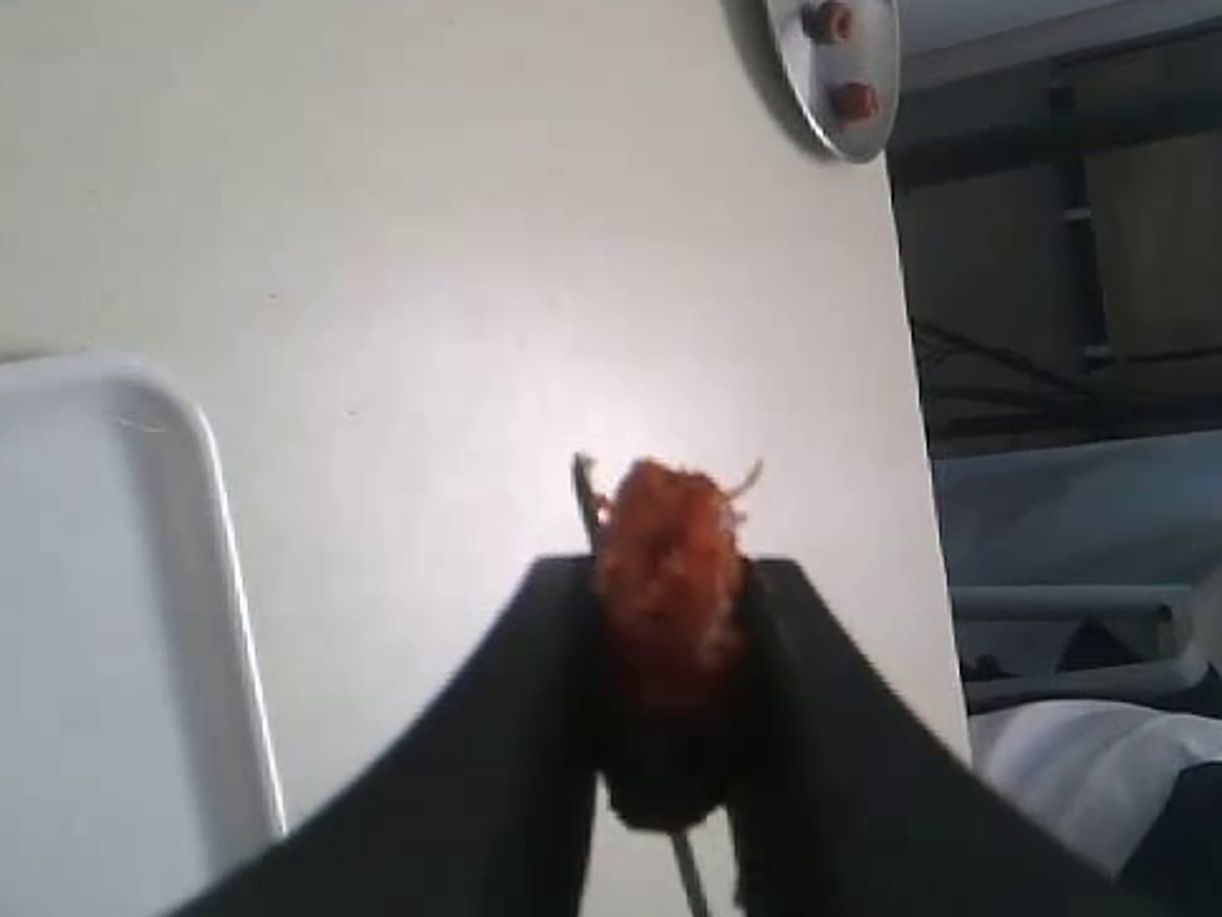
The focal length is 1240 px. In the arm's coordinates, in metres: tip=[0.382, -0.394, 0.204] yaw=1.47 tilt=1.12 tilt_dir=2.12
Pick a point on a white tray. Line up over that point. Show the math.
White tray: pixel (69, 761)
Going straight down, the gripper lands: left of the picture
Offset right in the picture: about 0.088 m
Offset up in the picture: about -0.033 m
Picture right, in the arm's axes = (cos(yaw), sin(yaw)) = (cos(1.47), sin(1.47)) = (0.101, 0.995)
Picture up, in the arm's axes = (-sin(yaw), cos(yaw)) = (-0.995, 0.101)
Move = offset right * picture right + offset up * picture up = 0.088 * (0.101, 0.995) + (-0.033) * (-0.995, 0.101) = (0.042, 0.084) m
Target = tip + move = (0.382, -0.394) + (0.042, 0.084) = (0.424, -0.310) m
Length of the move = sqrt(0.042^2 + 0.084^2) = 0.094 m
Lined up before the move (within 0.02 m)? 0.094 >= 0.02, so no
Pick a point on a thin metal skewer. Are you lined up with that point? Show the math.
Thin metal skewer: pixel (693, 882)
Going straight down, the gripper lands: left of the picture
Offset right in the picture: about 0.374 m
Offset up in the picture: about -0.111 m
Picture right, in the arm's axes = (cos(yaw), sin(yaw)) = (cos(1.47), sin(1.47)) = (0.101, 0.995)
Picture up, in the arm's axes = (-sin(yaw), cos(yaw)) = (-0.995, 0.101)
Move = offset right * picture right + offset up * picture up = 0.374 * (0.101, 0.995) + (-0.111) * (-0.995, 0.101) = (0.148, 0.361) m
Target = tip + move = (0.382, -0.394) + (0.148, 0.361) = (0.530, -0.033) m
Length of the move = sqrt(0.148^2 + 0.361^2) = 0.390 m
Lined up (within 0.02 m)? 0.390 >= 0.02, so no
